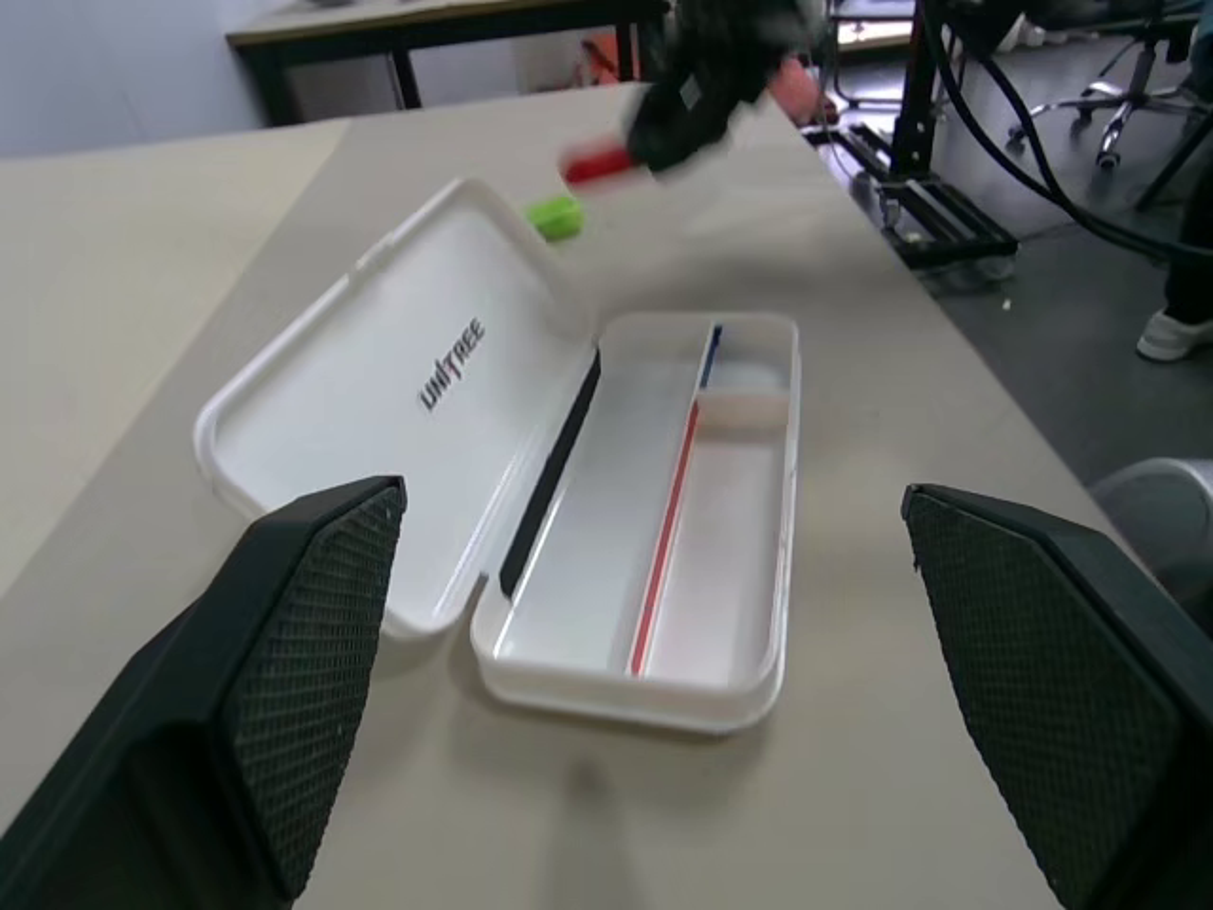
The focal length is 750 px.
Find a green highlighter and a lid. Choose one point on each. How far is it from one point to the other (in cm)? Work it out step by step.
Green highlighter: pixel (558, 218), depth ≈ 43.1 cm
Lid: pixel (436, 368), depth ≈ 24.4 cm
Offset across the image ≈ 11.2 cm
Depth offset = 43.1 − 24.4 = 18.7 cm
Distance = √(offset across the image² + depth offset²) = √(11.2² + 18.7²) = 21.8 cm
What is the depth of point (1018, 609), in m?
0.07
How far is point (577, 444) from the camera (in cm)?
28.0
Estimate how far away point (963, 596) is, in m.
0.09
